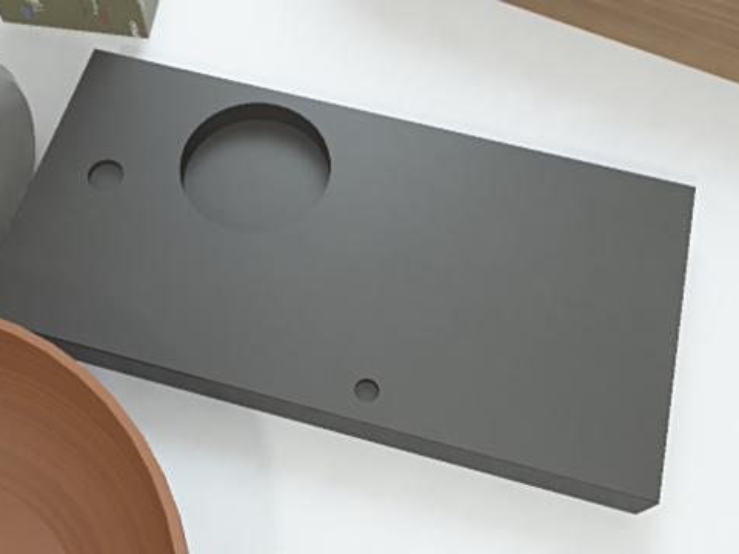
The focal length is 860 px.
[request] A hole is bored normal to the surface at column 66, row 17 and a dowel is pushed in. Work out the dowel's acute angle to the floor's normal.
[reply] 90°
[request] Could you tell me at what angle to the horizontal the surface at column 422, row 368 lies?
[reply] 0°
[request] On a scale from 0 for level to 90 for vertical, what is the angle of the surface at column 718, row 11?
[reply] 90°
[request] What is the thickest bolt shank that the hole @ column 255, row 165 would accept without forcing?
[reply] 2 inches
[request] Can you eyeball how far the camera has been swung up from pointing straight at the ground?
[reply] 24°
